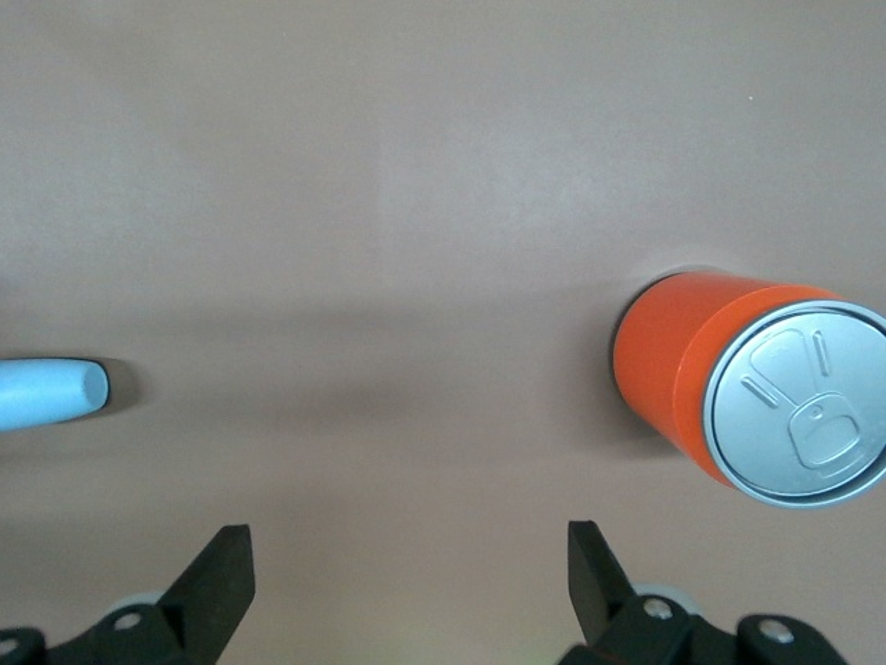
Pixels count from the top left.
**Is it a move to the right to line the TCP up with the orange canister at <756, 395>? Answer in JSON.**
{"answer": true}

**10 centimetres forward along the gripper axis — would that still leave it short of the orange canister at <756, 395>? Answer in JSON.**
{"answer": true}

